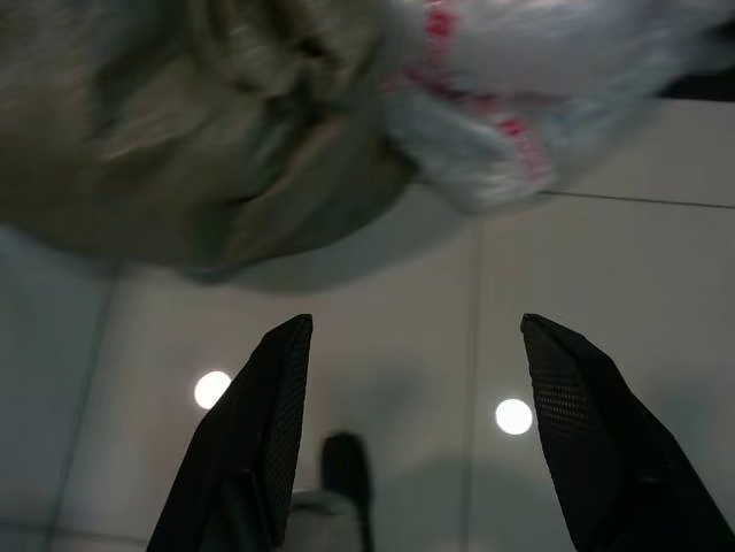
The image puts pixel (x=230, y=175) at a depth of 421mm.
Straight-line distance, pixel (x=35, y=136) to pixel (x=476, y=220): 546mm.
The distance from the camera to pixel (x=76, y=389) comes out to 723mm.
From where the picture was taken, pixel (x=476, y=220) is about 706mm away.
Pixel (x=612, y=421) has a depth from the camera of 74mm.
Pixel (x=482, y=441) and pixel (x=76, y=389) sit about 618mm from each other.
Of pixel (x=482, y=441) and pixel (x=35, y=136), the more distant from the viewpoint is pixel (x=482, y=441).
